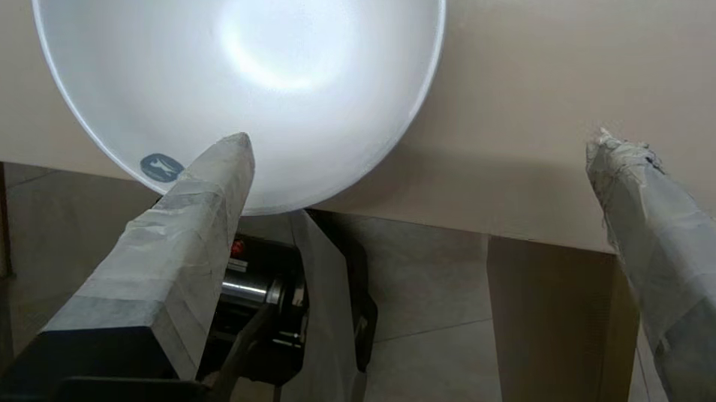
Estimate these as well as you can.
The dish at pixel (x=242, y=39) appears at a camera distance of 17 cm.
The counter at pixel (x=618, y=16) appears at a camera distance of 16 cm.
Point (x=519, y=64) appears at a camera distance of 17 cm.
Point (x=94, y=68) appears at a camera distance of 15 cm.
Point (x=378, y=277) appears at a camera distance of 126 cm.
